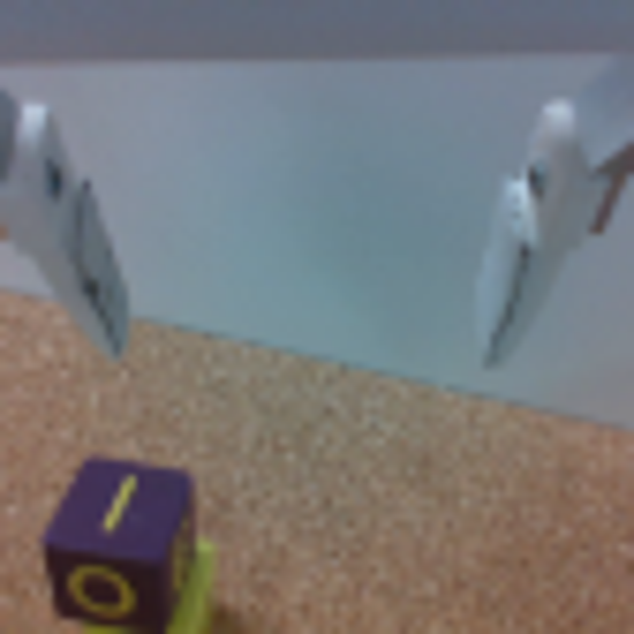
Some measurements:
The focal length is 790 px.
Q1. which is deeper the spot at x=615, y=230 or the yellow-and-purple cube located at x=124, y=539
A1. The spot at x=615, y=230 is more distant.

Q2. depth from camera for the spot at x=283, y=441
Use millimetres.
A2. 353 mm, roughly.

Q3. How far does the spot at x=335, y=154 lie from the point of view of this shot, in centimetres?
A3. Estimated at 36.3 cm.

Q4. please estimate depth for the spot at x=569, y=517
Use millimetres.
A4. Its depth is about 334 mm.

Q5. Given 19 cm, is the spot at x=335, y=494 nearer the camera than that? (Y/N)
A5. N.

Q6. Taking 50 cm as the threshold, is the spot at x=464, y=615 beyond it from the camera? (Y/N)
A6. N.

